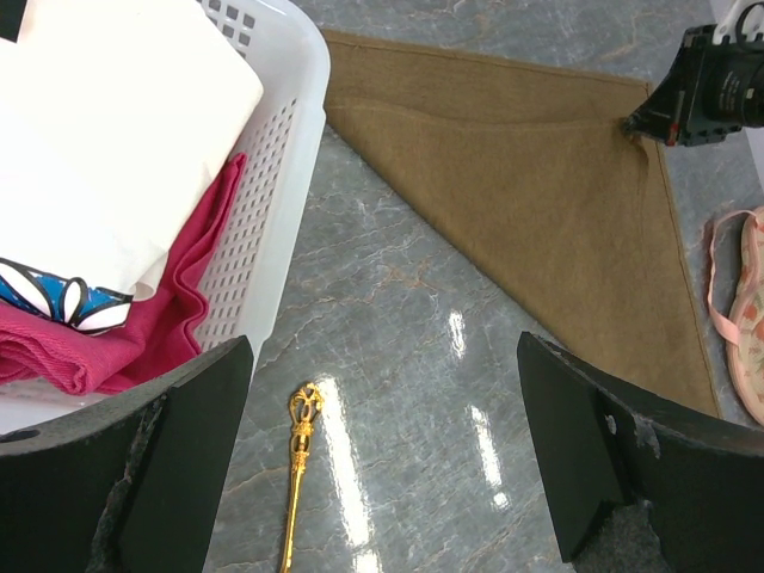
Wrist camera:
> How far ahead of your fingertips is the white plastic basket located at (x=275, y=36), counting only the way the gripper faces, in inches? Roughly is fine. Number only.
9
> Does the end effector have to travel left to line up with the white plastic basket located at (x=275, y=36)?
yes
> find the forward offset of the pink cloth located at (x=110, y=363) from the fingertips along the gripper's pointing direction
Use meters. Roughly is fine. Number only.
0.04
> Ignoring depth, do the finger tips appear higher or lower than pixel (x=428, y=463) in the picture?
higher
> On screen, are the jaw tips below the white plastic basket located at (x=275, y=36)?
yes
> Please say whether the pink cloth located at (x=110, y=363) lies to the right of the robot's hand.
no
